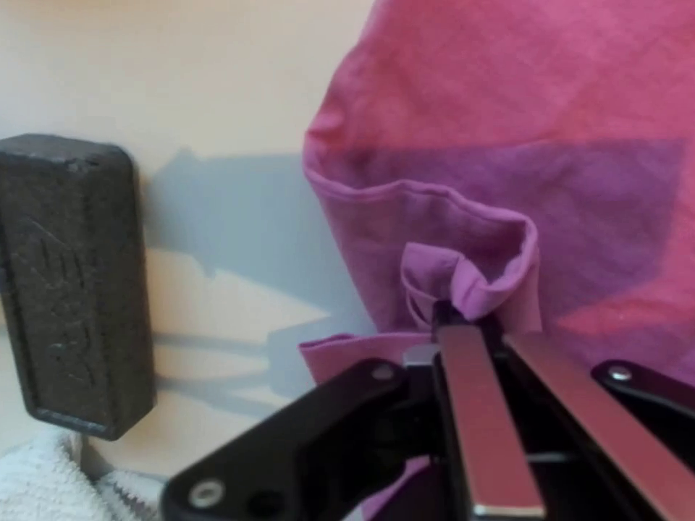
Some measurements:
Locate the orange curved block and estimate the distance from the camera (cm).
not in the image
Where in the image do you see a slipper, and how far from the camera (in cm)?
not visible
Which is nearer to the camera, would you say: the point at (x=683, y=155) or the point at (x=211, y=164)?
the point at (x=683, y=155)
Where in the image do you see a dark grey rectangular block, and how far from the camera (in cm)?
(x=65, y=289), 21.1 centimeters
